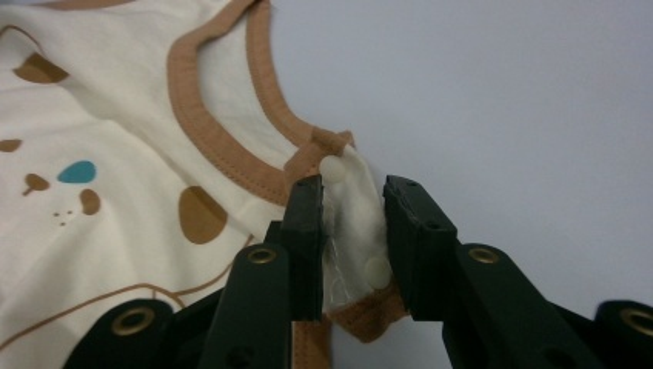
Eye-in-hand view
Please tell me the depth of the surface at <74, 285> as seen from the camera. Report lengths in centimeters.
9.9 centimeters
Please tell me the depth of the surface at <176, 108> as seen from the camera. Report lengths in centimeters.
13.0 centimeters
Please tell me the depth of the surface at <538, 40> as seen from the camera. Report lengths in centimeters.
18.6 centimeters
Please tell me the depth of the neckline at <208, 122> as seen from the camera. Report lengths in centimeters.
12.8 centimeters
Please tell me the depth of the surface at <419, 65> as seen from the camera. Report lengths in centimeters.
17.3 centimeters
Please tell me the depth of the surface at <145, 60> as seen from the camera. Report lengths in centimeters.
14.6 centimeters
